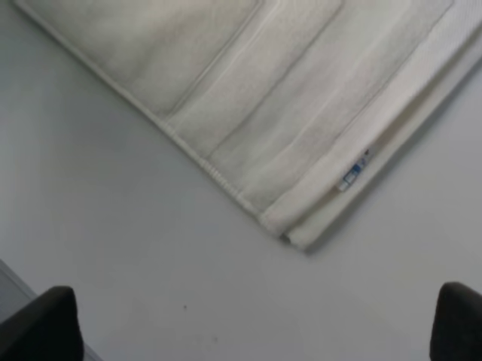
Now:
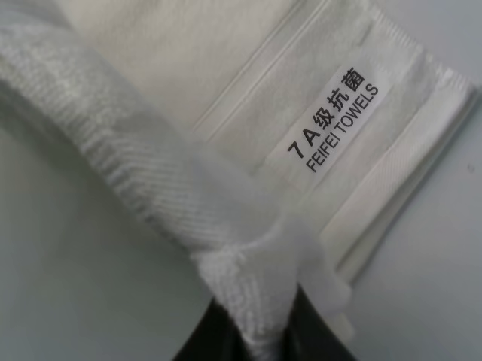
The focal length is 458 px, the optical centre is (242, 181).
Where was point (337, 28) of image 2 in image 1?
out of view
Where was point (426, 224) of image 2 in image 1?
out of view
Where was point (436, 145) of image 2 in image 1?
out of view
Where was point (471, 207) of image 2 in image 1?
out of view
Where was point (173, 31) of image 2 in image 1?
out of view
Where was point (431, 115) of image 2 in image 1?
out of view
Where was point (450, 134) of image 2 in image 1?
out of view
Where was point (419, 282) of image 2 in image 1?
out of view
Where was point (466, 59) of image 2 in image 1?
out of view
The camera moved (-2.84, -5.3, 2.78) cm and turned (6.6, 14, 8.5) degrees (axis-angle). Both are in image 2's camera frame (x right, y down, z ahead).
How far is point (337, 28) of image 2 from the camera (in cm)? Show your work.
Match in image 1: out of view, so can't triangulate
Depth by eye ≈ 25.6 cm
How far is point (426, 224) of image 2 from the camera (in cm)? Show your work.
Match in image 1: out of view, so can't triangulate
Depth by eye ≈ 25.2 cm
